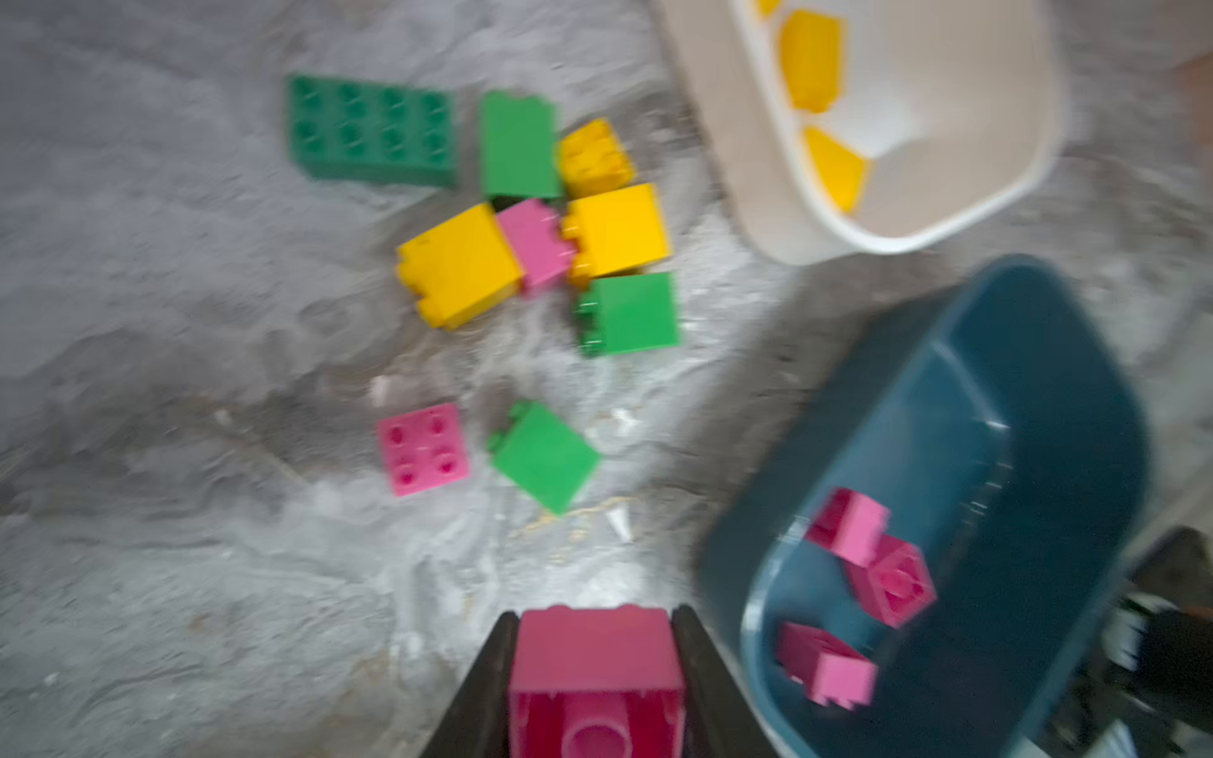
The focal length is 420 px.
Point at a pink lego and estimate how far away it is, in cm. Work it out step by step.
Pixel: (594, 662)
Edge pixels: (508, 681), (685, 681)
Apparent size = 685 - 508 = 177 px
Actual size: about 3.0 cm
Depth = focal length * actual size / apparent size = 420 * 3.0 / 177 = 7.1 cm
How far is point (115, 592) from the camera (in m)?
0.17
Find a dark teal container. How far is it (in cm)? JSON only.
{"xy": [1024, 367], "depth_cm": 24.6}
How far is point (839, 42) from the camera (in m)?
0.23
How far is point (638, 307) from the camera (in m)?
0.19
